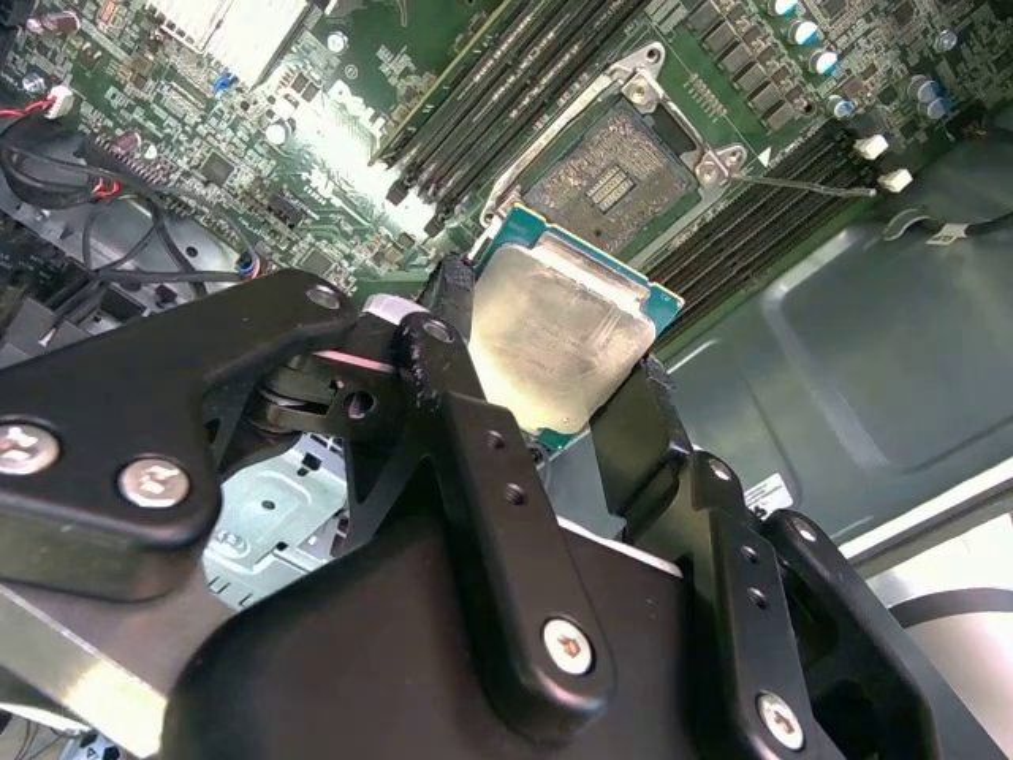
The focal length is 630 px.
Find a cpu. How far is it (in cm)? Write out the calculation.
Location: (562, 323)
Endpoints: (473, 288), (624, 377)
Apparent size = √((624 − 473)² + (377 − 288)²) = 175 px
True size ≈ 4.2 cm
Depth = focal length × true size ÷ apparent size = 630 × 4.2 ÷ 175 = 15.1 cm
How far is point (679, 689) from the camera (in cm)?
7.3
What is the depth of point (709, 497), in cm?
10.8
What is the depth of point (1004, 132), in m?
0.25
